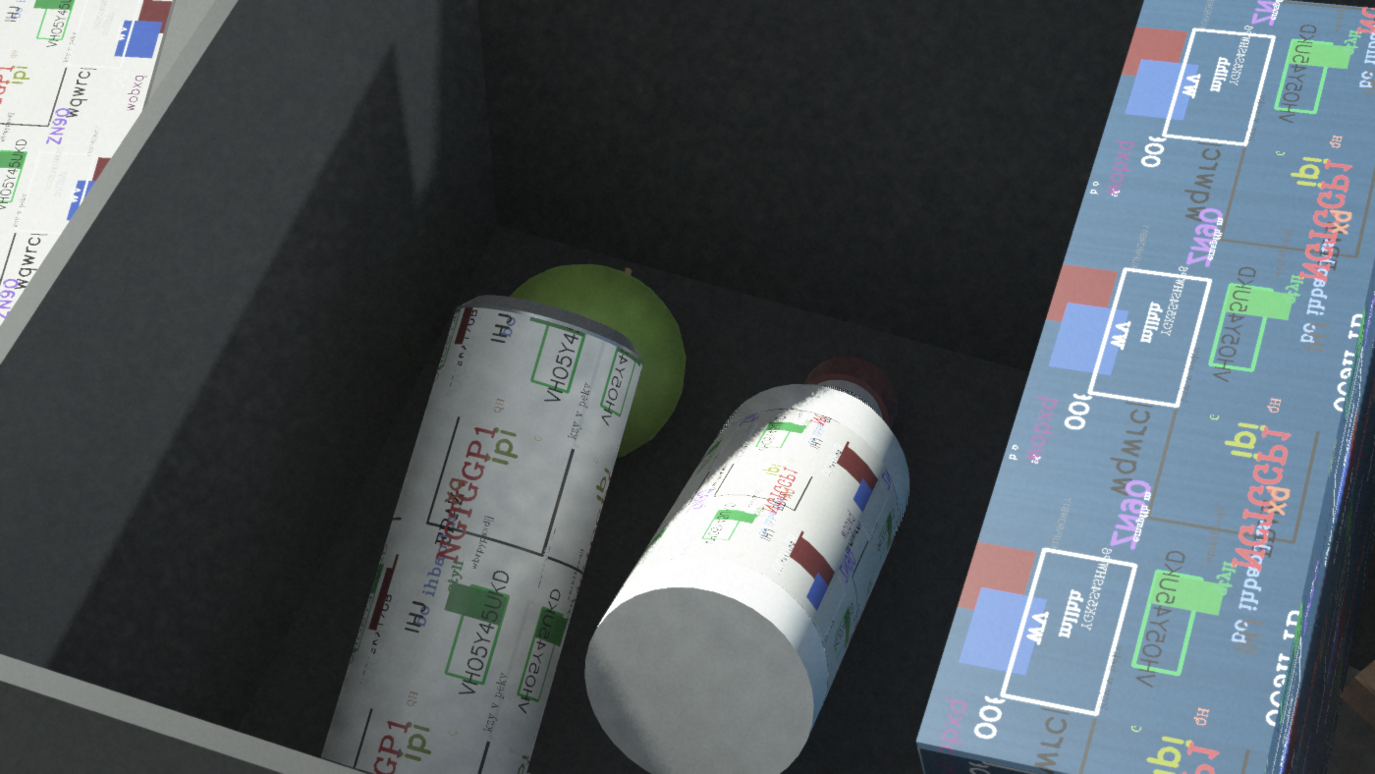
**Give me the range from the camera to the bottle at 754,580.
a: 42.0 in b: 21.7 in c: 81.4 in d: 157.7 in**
b

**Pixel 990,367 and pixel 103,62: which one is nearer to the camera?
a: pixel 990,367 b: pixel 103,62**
a

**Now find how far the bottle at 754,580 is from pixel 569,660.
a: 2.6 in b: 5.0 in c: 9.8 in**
b

